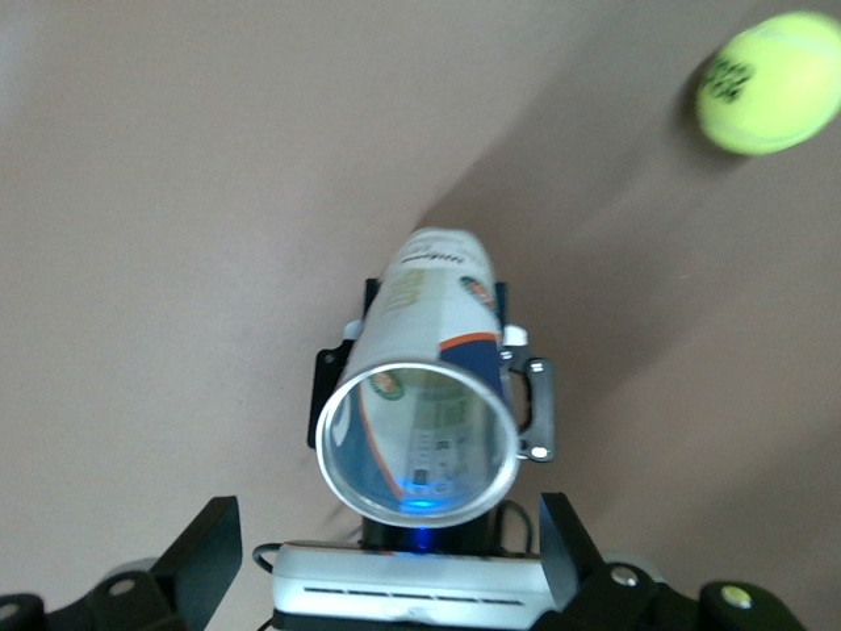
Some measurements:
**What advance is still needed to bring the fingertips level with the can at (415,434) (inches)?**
2.6 in.

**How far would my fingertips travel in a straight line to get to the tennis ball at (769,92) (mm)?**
271 mm.

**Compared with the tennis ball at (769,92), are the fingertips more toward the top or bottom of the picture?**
Bottom.

